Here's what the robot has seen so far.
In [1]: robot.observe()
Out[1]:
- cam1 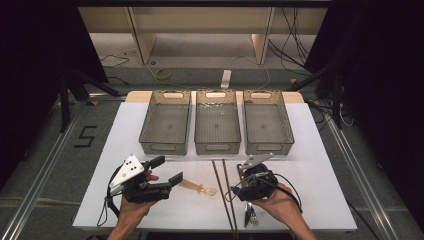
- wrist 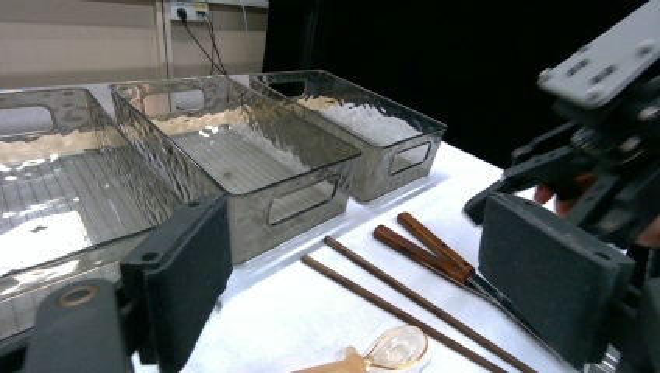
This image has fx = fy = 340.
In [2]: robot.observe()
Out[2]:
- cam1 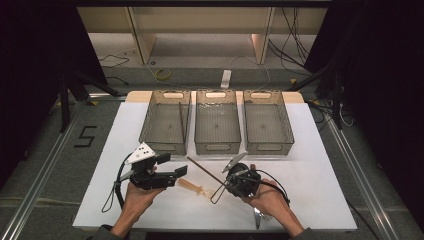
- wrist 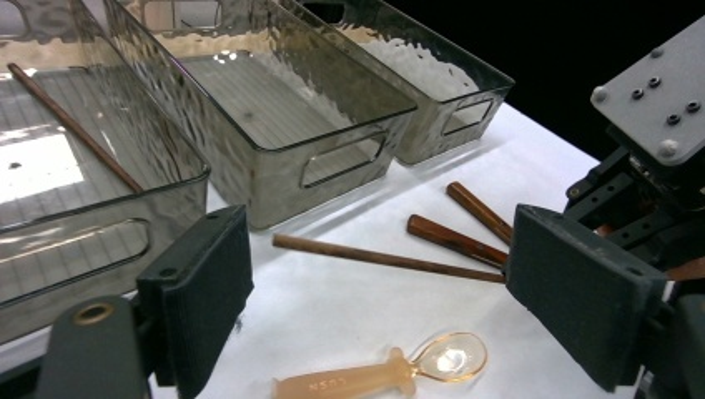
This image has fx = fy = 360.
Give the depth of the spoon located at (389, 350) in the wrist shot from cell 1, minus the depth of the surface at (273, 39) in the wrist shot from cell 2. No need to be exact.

-17 centimetres

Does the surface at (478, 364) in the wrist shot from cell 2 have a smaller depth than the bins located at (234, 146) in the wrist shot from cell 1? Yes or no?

Yes

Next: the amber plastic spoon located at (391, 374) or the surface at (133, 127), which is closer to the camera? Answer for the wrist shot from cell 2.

The amber plastic spoon located at (391, 374)

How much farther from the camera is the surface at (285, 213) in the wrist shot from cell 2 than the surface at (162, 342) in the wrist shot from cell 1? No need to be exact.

20 centimetres

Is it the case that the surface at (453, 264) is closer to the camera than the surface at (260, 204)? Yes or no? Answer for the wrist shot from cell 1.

No

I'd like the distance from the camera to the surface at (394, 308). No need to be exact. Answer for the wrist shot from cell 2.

Approx. 25 centimetres

